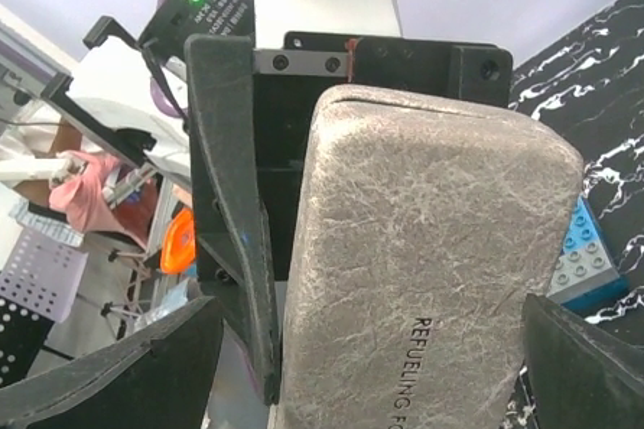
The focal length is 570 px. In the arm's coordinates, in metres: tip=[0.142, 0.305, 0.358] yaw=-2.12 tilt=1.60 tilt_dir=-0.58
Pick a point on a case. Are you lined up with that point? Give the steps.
Case: at (420, 358)
Spot straight below the gripper: (370, 309)
Error right in the picture ≈ 0.006 m
Error up in the picture ≈ -0.009 m
Picture right, in the arm's axes = (cos(yaw), sin(yaw)) = (cos(-2.12), sin(-2.12)) = (-0.522, -0.853)
Picture up, in the arm's axes = (-sin(yaw), cos(yaw)) = (0.853, -0.522)
Move = error right * picture right + error up * picture up = 0.006 * (-0.522, -0.853) + (-0.009) * (0.853, -0.522) = (-0.011, 0.000) m
Target = tip + move = (0.142, 0.305) + (-0.011, 0.000) = (0.131, 0.305) m
Length of the move = sqrt((-0.011)^2 + 0.000^2) = 0.011 m
Lined up (within 0.02 m)? 0.011 < 0.02, so yes
